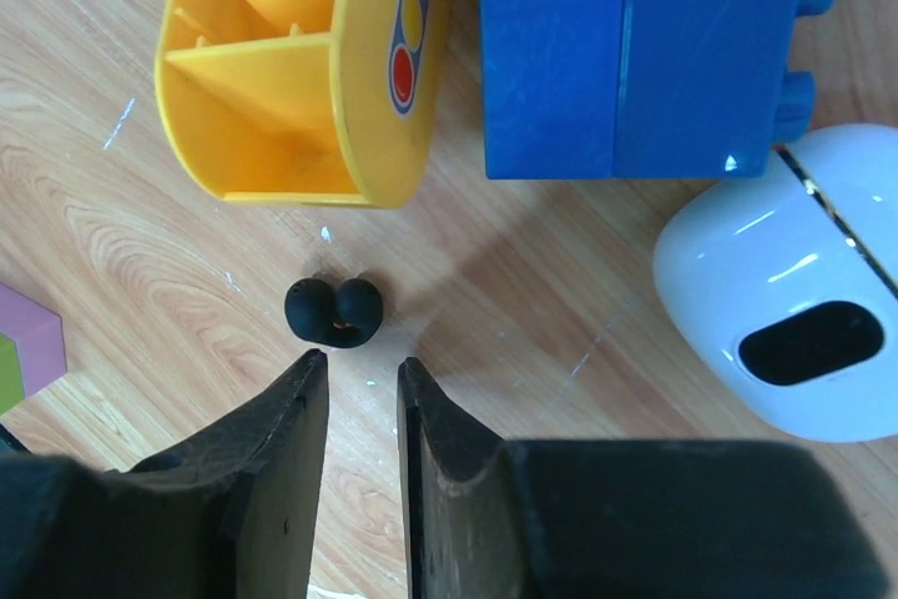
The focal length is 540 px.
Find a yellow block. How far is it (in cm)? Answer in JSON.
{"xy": [297, 81], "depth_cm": 7.7}
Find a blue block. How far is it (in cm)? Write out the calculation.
Location: (551, 38)
Endpoints: (484, 89), (616, 89)
Apparent size = 616 - 484 = 132 px
Real size: about 1.9 cm
Distance from the camera = focal length * real size / apparent size = 540 * 1.9 / 132 = 7.8 cm
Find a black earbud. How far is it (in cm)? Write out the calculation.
Location: (334, 318)
Endpoints: (286, 313), (382, 313)
Apparent size = 382 - 286 = 96 px
Real size: about 2.7 cm
Distance from the camera = focal length * real size / apparent size = 540 * 2.7 / 96 = 15.2 cm
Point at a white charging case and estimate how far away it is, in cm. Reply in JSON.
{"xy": [786, 258], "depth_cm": 8.3}
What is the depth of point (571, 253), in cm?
11.9
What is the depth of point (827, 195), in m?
0.078
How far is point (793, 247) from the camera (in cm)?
8.2
